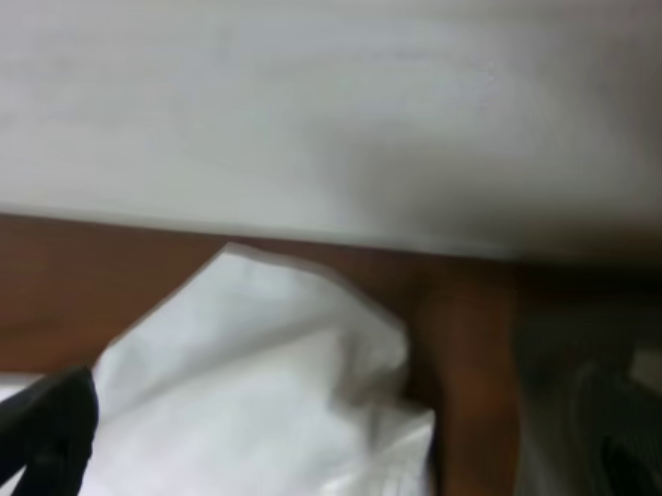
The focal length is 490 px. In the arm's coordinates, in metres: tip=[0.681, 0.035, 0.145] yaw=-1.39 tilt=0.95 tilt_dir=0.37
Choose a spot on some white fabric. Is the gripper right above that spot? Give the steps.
White fabric: at (250, 378)
Where the gripper would land: (413, 451)
Error right in the image: about -0.082 m
Error up in the image: about 0.035 m
Image right, in the arm's axes = (cos(yaw), sin(yaw)) = (cos(-1.39), sin(-1.39)) = (0.180, -0.984)
Image up, in the arm's axes = (-sin(yaw), cos(yaw)) = (0.984, 0.180)
Move = error right * image right + error up * image up = -0.082 * (0.180, -0.984) + 0.035 * (0.984, 0.180) = (0.020, 0.087) m
Goal = tip + move = (0.681, 0.035) + (0.020, 0.087) = (0.701, 0.122) m
Distance to move = sqrt(0.020^2 + 0.087^2) = 0.089 m
Lined up (within 0.02 m)? 0.089 >= 0.02, so no
